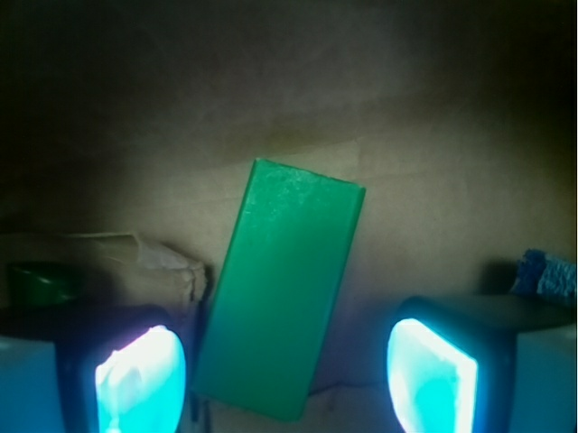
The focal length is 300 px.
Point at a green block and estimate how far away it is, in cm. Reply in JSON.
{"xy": [281, 289], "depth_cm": 7.0}
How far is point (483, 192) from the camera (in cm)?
8.1
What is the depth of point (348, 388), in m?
0.085
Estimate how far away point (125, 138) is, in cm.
7.8
